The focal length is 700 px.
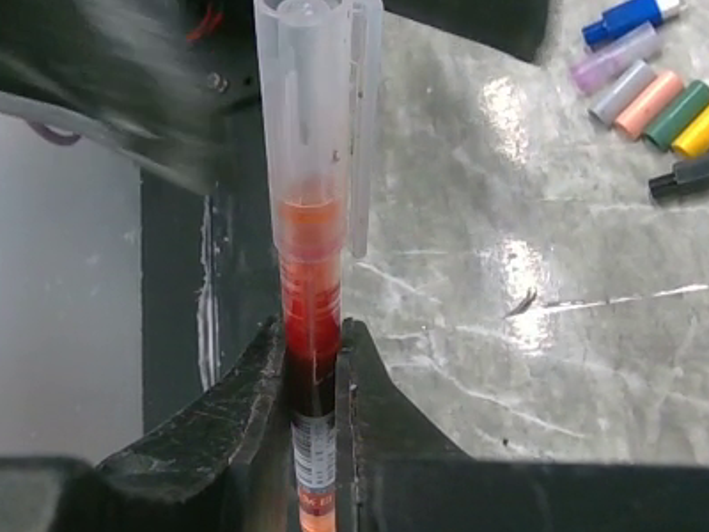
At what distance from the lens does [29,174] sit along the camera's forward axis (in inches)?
20.26

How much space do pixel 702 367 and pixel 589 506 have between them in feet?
0.924

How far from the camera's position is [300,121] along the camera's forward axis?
94 millimetres

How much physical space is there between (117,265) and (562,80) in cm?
29.2

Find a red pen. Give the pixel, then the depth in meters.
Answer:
(312,341), 0.122 meters

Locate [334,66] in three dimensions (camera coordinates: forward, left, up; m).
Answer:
(0.090, 0.003, 0.026)

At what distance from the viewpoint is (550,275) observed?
0.318 metres

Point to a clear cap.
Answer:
[314,93]

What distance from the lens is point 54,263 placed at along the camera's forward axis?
482mm

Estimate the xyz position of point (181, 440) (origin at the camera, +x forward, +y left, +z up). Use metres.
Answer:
(0.083, 0.021, -0.021)

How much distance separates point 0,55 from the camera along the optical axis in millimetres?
108

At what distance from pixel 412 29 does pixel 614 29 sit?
4.32 inches

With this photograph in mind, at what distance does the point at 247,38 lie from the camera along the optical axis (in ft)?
1.393

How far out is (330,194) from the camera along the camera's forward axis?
0.336 feet

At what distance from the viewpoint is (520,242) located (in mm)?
327

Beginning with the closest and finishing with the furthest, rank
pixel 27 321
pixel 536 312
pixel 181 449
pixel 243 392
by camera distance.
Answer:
pixel 181 449 < pixel 243 392 < pixel 536 312 < pixel 27 321

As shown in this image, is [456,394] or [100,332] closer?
[456,394]

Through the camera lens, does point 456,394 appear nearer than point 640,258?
No

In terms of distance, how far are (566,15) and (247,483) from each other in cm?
32.3
